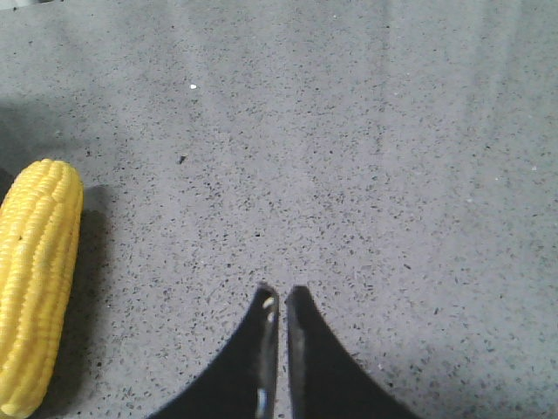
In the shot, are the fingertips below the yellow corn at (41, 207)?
Yes.
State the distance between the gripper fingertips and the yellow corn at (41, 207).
Something like 19.0cm.
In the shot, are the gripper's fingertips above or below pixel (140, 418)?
The gripper's fingertips appear above pixel (140, 418) in the shot.
